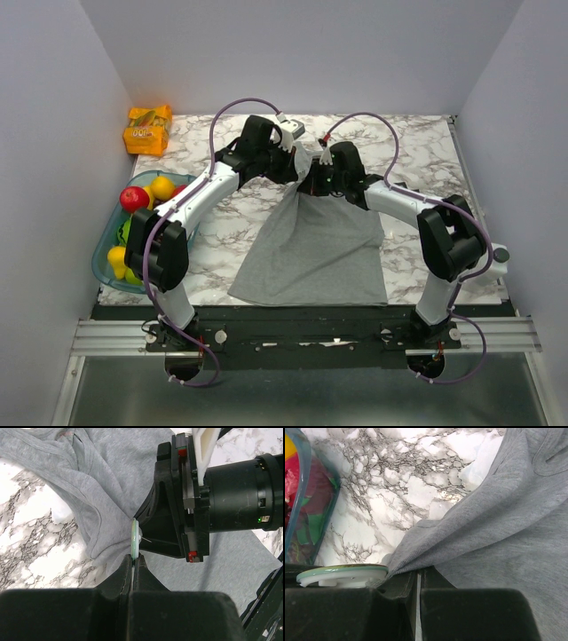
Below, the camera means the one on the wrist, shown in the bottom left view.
Q1. Could you estimate how far point <35, 528> is from the camera, in metres? No need to be exact. Number only.
A1. 0.27

Q2. Between point <24, 500> and the brooch at <135, 536>, which is further from where the shot was taken?
A2. point <24, 500>

Q3. So is point <47, 562> further from the camera than 0.19 metres, would you say? Reply YES or NO.
A3. YES

Q4. Distance from camera: which is greater, point <242, 614> or point <147, 514>?
A4. point <242, 614>

